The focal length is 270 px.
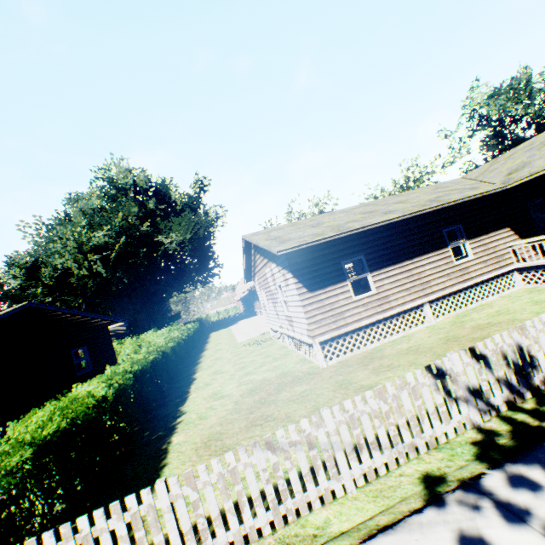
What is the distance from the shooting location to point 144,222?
42.6 m

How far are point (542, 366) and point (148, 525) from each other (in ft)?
25.3

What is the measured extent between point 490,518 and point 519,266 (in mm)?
12585

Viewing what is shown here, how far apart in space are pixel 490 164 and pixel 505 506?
60.9ft

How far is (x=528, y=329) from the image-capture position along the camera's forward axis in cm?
509

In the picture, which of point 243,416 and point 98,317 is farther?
point 98,317

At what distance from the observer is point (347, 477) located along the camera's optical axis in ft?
13.6

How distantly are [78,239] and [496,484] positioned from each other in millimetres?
37234

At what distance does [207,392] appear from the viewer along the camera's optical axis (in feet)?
38.5

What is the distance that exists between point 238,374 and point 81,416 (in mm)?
7359

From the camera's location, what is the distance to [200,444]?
721 centimetres

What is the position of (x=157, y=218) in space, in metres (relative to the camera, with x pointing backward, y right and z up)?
(-44.28, -18.75, 8.79)

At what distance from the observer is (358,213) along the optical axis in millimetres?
13266

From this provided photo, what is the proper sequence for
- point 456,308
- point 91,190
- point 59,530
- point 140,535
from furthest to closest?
point 91,190 > point 456,308 > point 59,530 > point 140,535

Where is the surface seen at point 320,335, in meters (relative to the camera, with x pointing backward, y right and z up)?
(-10.26, 1.81, -2.39)

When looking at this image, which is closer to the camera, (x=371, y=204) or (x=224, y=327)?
(x=371, y=204)

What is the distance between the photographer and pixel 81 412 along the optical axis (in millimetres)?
6445

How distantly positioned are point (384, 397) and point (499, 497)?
5.28 ft

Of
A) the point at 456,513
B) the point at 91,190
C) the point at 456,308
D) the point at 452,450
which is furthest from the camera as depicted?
the point at 91,190

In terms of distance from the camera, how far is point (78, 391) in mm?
8266

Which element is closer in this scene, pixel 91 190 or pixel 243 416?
pixel 243 416

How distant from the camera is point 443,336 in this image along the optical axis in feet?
30.8

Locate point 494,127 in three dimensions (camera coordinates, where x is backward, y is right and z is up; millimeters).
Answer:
(-72688, 59172, 38729)
